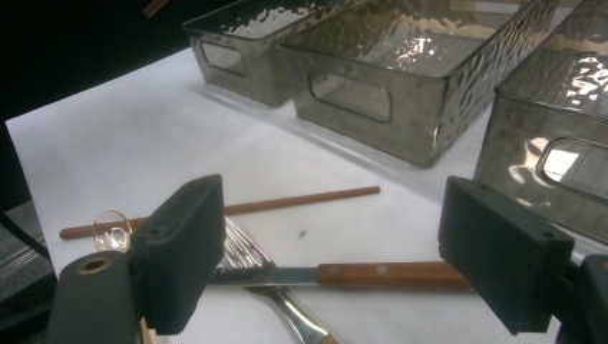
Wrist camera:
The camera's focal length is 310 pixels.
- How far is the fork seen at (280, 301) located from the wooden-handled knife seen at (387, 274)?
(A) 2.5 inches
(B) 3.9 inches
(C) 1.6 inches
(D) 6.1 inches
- (A)
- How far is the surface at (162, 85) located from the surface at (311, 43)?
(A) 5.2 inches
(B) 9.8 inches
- (B)
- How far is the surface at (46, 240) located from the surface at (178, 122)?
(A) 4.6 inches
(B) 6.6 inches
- (B)
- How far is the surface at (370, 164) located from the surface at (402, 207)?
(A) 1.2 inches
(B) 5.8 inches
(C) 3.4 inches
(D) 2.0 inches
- (D)
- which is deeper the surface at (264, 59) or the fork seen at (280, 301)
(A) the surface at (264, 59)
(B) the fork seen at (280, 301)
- (A)
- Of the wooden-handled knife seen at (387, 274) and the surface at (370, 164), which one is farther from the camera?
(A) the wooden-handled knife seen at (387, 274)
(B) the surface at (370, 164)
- (B)
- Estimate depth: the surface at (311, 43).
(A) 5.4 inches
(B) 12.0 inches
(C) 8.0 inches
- (B)
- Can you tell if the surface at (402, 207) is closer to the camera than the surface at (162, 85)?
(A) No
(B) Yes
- (B)
